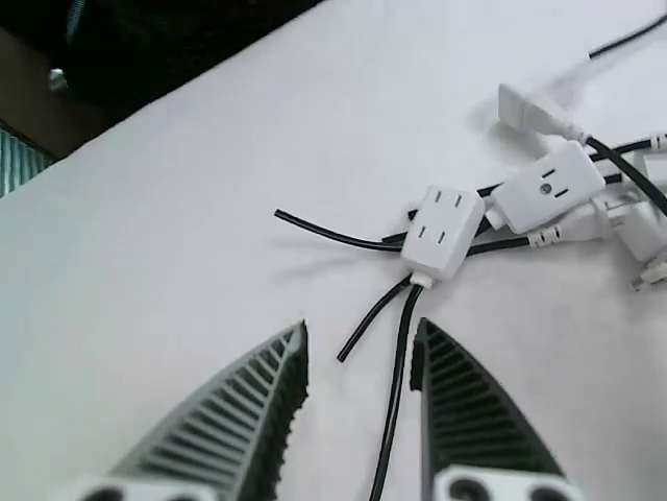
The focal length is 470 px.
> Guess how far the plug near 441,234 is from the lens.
Around 22.6cm
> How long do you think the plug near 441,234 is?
Around 5.0cm
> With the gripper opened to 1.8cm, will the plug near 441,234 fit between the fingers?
No
